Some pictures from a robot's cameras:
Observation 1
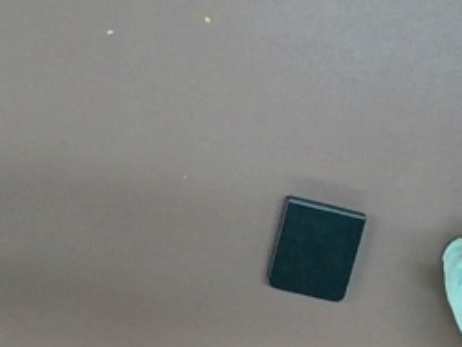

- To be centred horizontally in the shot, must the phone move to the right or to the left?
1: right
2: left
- 2
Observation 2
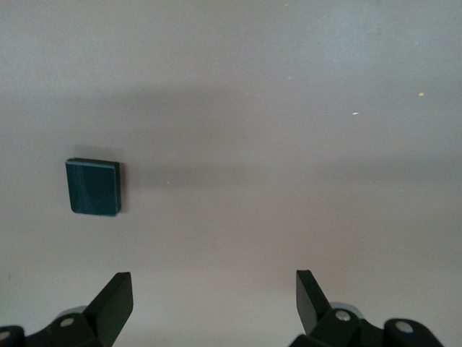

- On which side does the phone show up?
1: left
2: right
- 1
